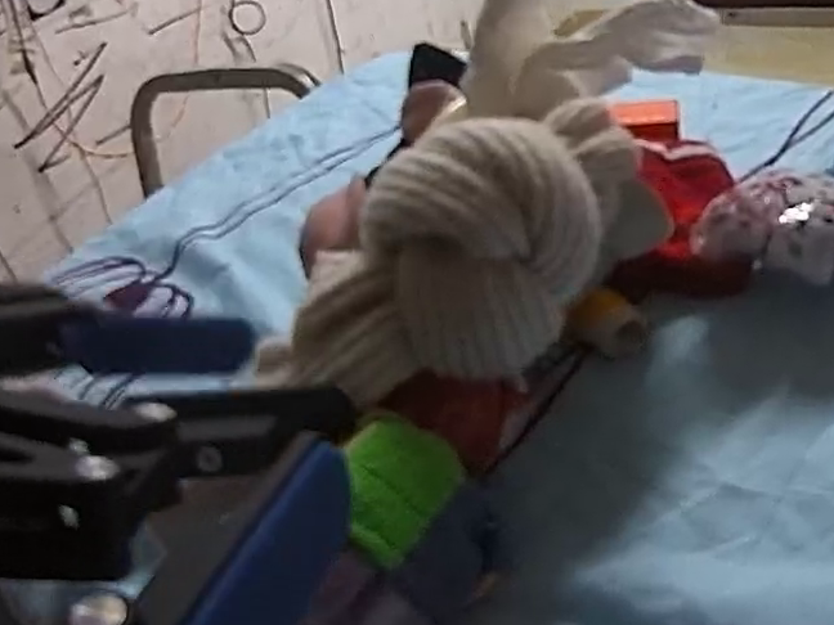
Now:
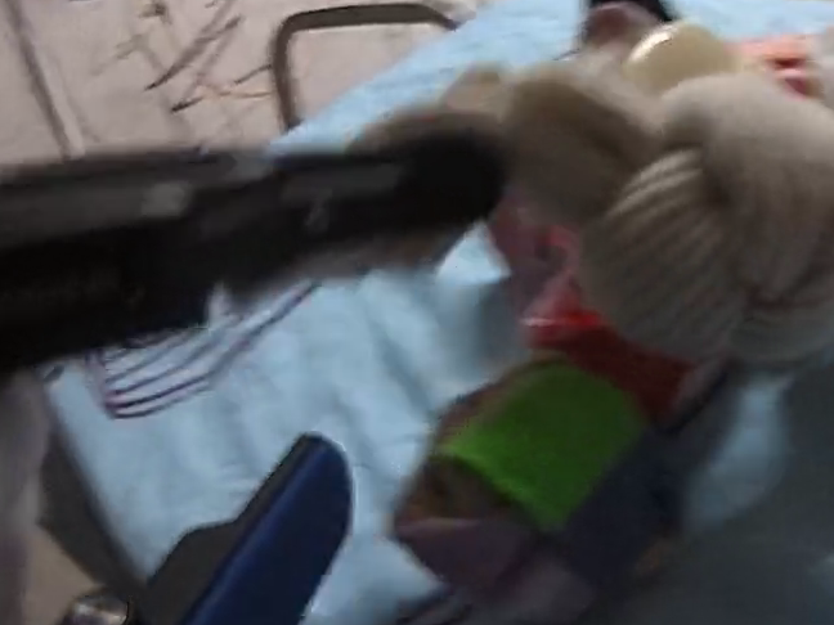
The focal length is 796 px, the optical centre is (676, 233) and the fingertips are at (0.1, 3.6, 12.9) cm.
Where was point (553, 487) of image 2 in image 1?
[392, 529]
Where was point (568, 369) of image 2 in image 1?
[402, 427]
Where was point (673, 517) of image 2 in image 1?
[492, 551]
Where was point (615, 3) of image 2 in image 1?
[433, 82]
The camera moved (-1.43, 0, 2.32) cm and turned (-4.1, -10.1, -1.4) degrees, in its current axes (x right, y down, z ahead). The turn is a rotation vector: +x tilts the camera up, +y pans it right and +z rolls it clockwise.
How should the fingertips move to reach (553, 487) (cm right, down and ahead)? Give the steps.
Same point in image 1: (392, 529)
Lens distortion: too large to triangulate
Depth ≈ 13.8 cm
Right of the camera ≈ -2.2 cm
Down from the camera ≈ 4.6 cm
Offset = (right, down, depth) − fingertips = (-2.2, 4.6, 13.8) − (0.1, 3.6, 12.9) = (-2.3, 1.0, 0.9) cm
Between the fingers? maybe
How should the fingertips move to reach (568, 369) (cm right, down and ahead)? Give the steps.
Same point in image 1: (402, 427)
Lens distortion: too large to triangulate
Depth ≈ 16.0 cm
Right of the camera = (x − centre x) × depth ÷ focal length = (568 − 676) × 16.0 ÷ 796 = -2.2 cm
Down from the camera = (y − centre y) × depth ÷ focal length = (369 − 233) × 16.0 ÷ 796 = 2.7 cm
Offset = (right, down, depth) − fingertips = (-2.2, 2.7, 16.0) − (0.1, 3.6, 12.9) = (-2.3, -0.9, 3.1) cm
Between the fingers? no
